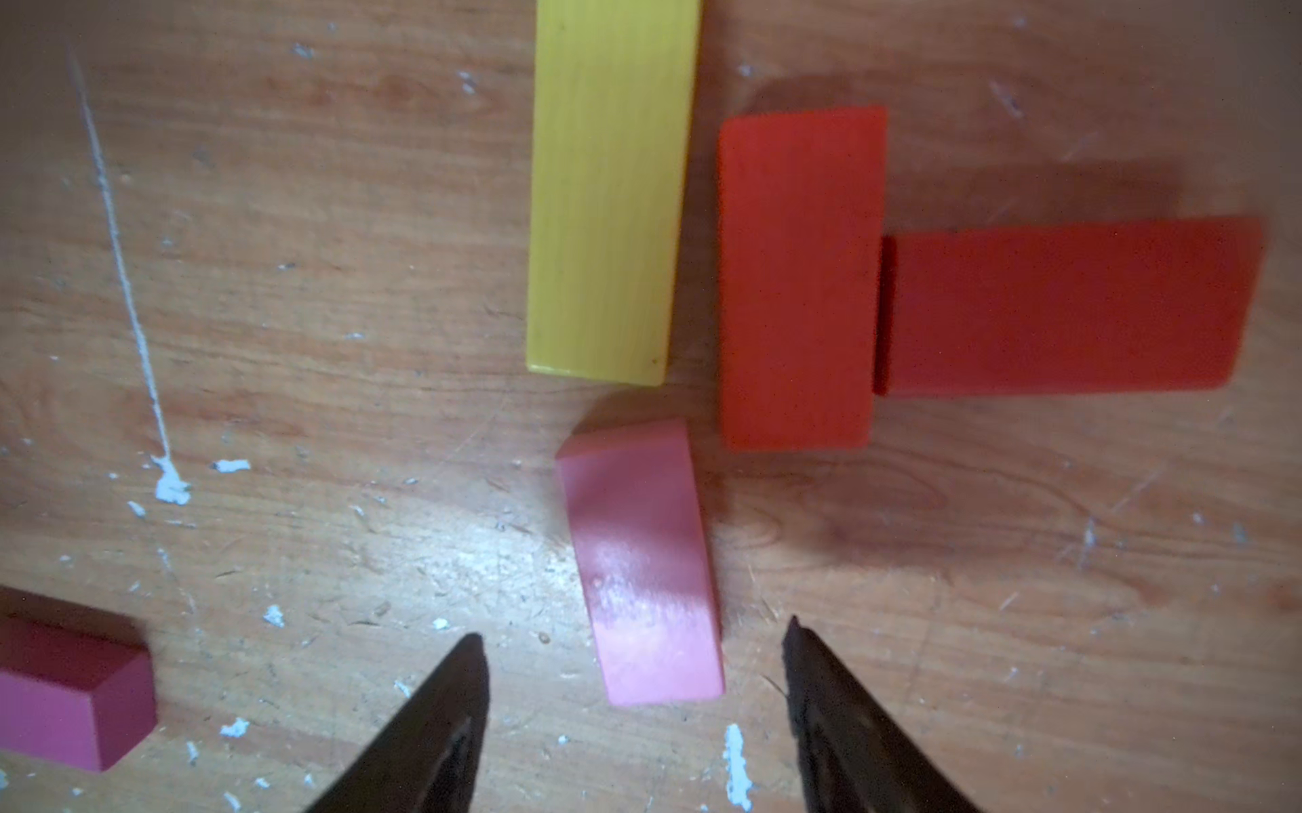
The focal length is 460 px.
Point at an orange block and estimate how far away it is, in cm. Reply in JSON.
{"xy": [802, 164], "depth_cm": 8.6}
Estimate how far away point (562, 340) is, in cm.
9.7
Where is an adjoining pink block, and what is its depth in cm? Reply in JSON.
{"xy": [626, 469], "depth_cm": 10.2}
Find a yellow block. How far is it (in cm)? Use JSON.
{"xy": [617, 49], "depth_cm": 8.5}
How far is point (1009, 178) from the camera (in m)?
0.10
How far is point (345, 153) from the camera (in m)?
0.11
